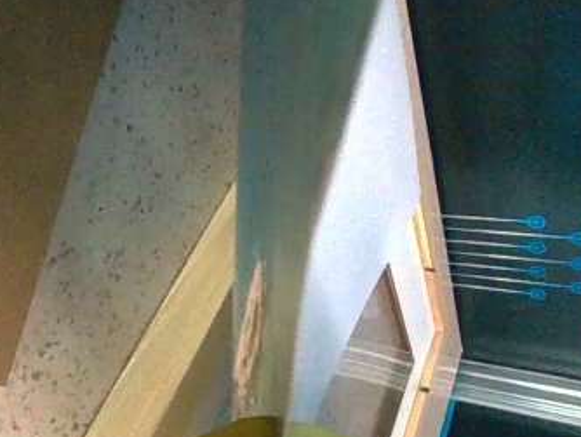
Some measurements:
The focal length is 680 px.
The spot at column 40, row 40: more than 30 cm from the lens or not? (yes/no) No.
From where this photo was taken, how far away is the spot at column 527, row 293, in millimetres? Roughly 728 mm from the viewpoint.
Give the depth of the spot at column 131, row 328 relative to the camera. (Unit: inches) It's about 9.9 in away.
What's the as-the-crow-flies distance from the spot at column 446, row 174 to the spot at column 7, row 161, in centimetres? Roughly 50.5 cm in a straight line.
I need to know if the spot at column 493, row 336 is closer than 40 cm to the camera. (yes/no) No.
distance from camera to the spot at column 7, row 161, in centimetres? The spot at column 7, row 161 sits about 19.1 cm away.
